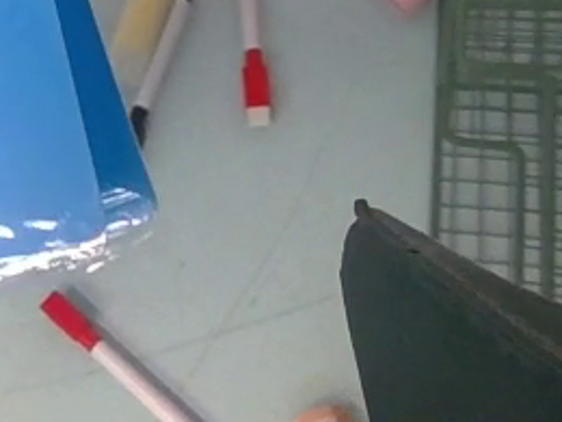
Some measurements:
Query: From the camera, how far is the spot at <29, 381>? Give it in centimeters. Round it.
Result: 45 cm
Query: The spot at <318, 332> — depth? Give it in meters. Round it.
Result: 0.45 m
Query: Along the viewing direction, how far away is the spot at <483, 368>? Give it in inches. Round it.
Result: 4 in
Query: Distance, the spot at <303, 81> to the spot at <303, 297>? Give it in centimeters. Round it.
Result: 11 cm
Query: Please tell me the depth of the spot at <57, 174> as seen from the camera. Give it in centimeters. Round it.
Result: 23 cm
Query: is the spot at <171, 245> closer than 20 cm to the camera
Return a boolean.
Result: false
